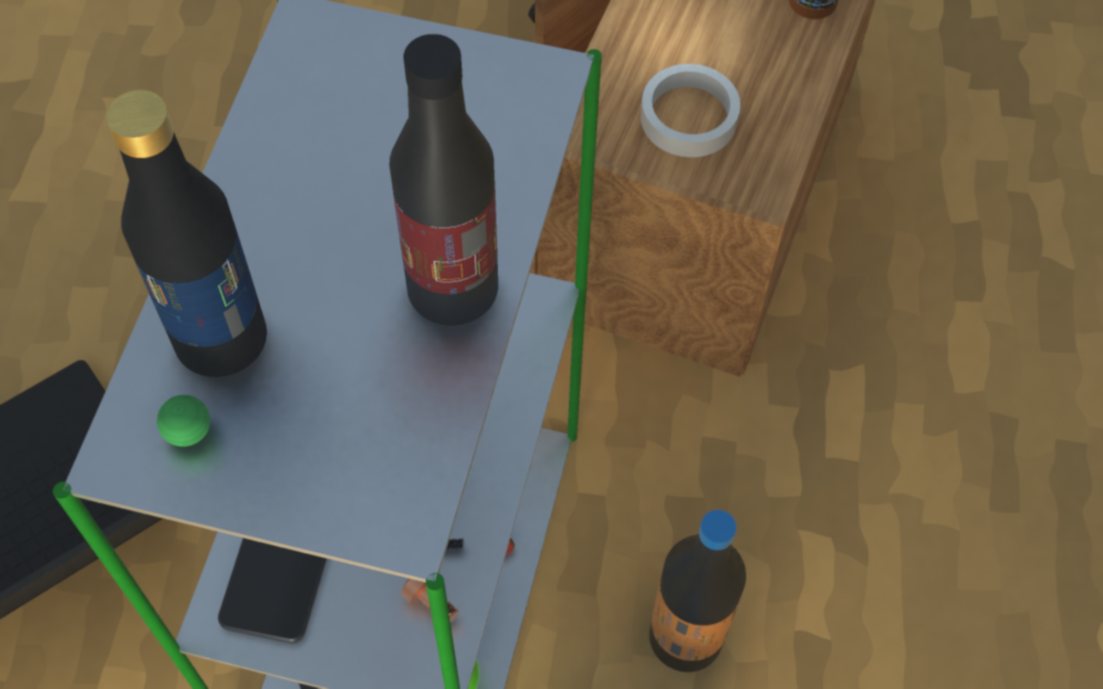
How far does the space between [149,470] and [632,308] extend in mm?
805

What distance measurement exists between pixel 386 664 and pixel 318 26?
1.622 ft

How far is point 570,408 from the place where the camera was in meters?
1.56

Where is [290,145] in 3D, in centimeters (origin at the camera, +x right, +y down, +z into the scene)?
(-17.9, -13.7, 102.9)

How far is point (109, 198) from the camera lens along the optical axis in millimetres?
1778

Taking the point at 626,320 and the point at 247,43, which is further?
the point at 247,43

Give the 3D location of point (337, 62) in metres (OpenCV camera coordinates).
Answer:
(-0.152, -0.201, 1.064)

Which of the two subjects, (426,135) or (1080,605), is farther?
(1080,605)

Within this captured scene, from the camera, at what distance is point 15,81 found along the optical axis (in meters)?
1.86

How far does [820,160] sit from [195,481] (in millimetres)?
1049

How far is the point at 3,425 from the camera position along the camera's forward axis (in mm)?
1621

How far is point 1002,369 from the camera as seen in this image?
1.68m

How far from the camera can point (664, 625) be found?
4.690 feet

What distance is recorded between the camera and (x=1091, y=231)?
1.77 meters

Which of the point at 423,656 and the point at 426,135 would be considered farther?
the point at 423,656

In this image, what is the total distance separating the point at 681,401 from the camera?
1.66 m

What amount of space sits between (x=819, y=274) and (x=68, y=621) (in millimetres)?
909
